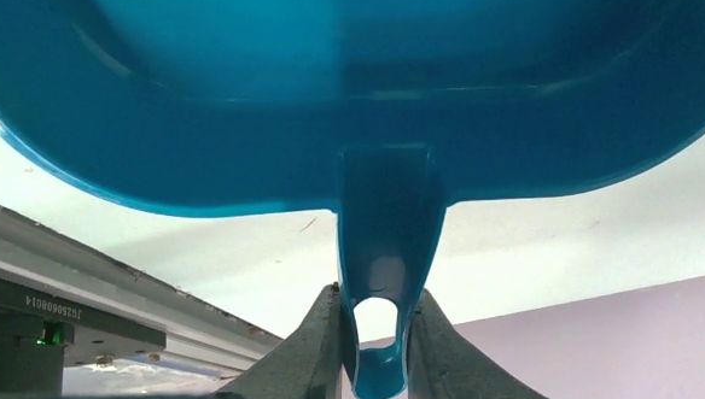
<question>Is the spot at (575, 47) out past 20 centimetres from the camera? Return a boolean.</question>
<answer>False</answer>
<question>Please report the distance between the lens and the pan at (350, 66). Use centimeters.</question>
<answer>10.5 centimetres</answer>
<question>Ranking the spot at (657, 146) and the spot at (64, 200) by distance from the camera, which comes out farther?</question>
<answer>The spot at (64, 200)</answer>
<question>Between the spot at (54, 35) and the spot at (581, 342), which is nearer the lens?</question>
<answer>The spot at (54, 35)</answer>
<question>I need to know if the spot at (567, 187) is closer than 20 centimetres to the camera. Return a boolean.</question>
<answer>True</answer>
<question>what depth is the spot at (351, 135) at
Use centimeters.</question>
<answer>10.1 centimetres</answer>
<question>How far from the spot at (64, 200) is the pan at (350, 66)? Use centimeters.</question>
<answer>11.1 centimetres</answer>
